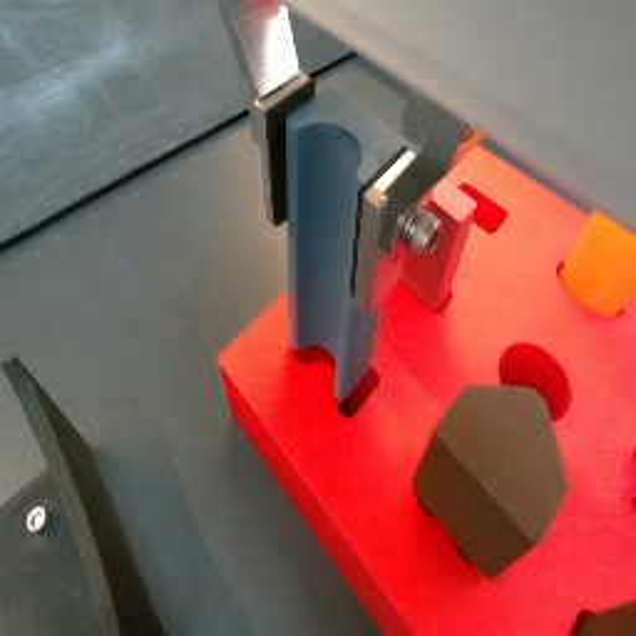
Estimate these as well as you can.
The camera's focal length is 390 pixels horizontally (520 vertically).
Q1. the depth at the point at [453, 88]?
A: 0.03 m B: 0.07 m
A1. B

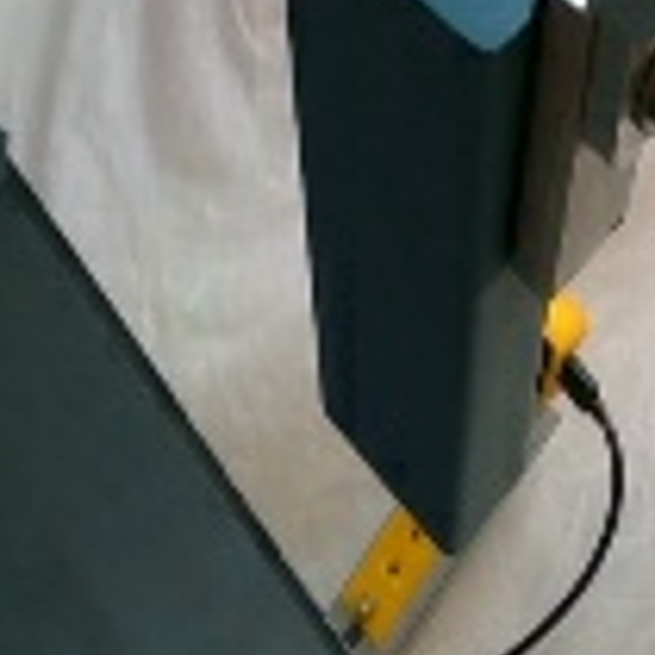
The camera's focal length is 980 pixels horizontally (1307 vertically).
Q2. the depth at the point at [171, 121]?
A: 2.65 m B: 1.11 m C: 1.71 m D: 0.72 m
A2. D

